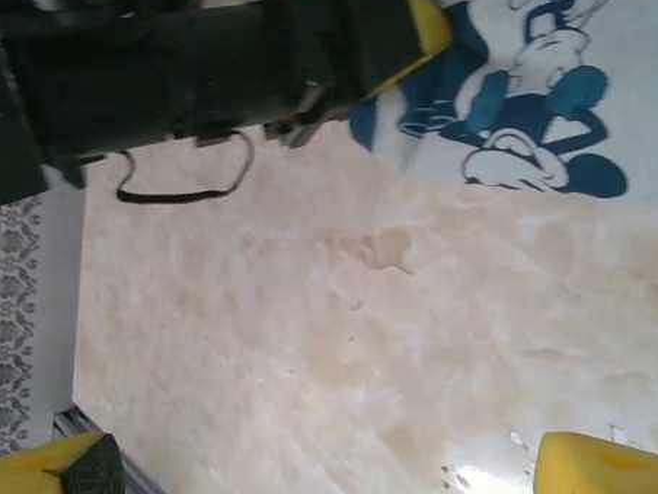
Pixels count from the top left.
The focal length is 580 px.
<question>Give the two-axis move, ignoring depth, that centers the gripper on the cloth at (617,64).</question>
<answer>11.8 centimetres to the right and 3.8 centimetres up</answer>
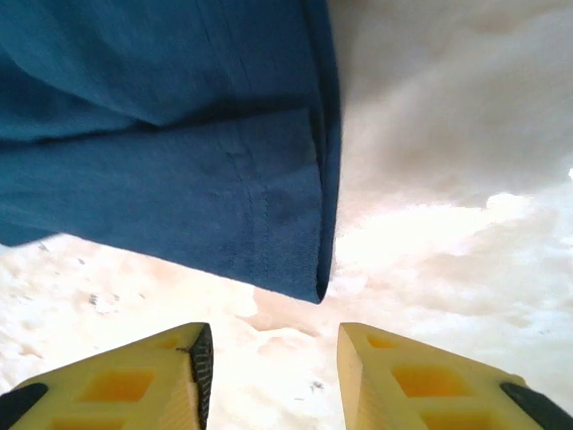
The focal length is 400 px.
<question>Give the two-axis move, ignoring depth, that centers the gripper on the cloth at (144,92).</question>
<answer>3.9 centimetres to the left and 4.7 centimetres up</answer>
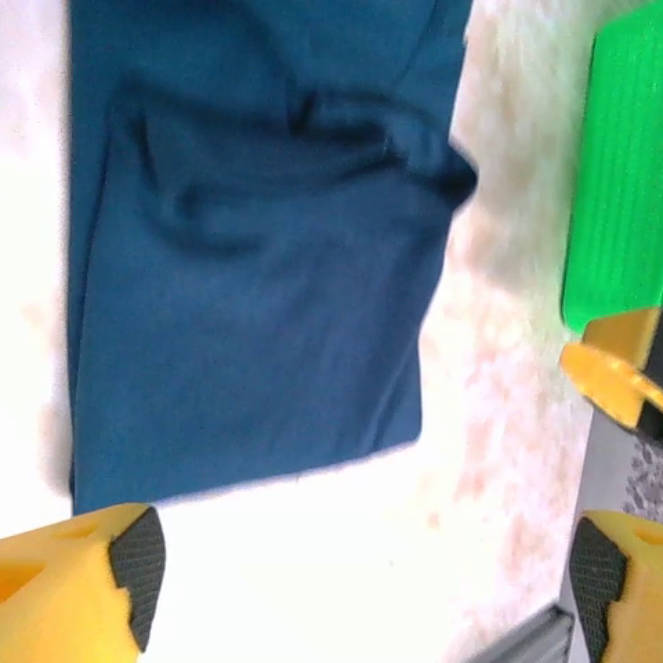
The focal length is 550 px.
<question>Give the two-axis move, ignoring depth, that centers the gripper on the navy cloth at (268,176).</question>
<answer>4.4 centimetres to the left and 3.0 centimetres up</answer>
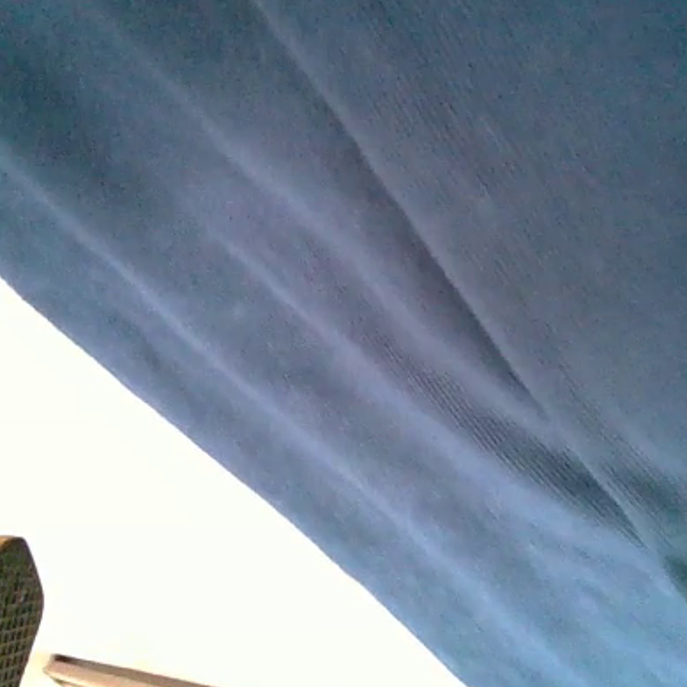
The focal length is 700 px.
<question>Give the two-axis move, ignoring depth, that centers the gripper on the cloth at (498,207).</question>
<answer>1.4 centimetres to the right and 4.7 centimetres up</answer>
